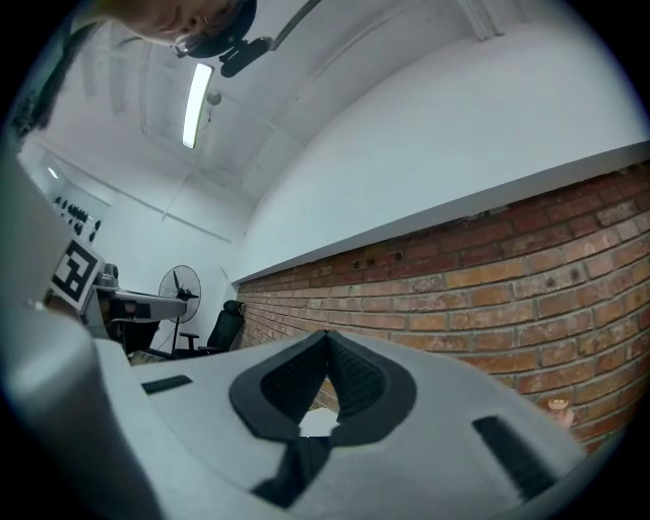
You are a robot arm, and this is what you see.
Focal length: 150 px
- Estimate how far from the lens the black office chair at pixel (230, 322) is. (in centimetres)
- 151.7 centimeters
